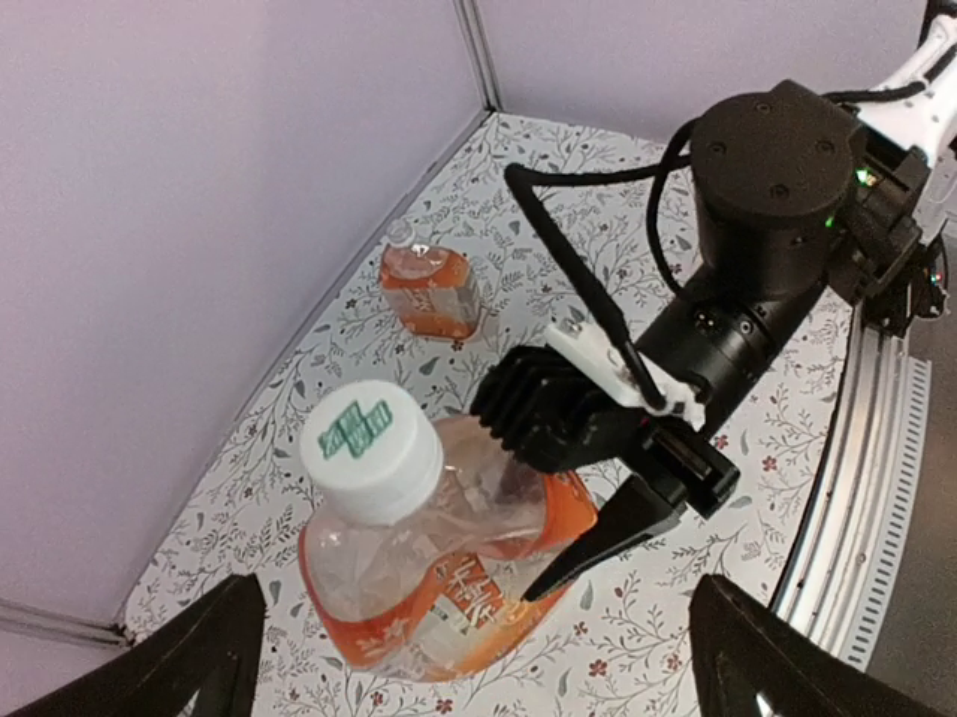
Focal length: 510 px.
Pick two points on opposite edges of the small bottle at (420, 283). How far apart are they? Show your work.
Physical size ~ 14.2 cm
Endpoints: (381, 258), (478, 320)
Size in pixels = sqrt((478 - 381)**2 + (320 - 258)**2) = 115 px
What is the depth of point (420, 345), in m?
0.681
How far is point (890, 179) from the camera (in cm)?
18.1
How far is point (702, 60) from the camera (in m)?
0.670
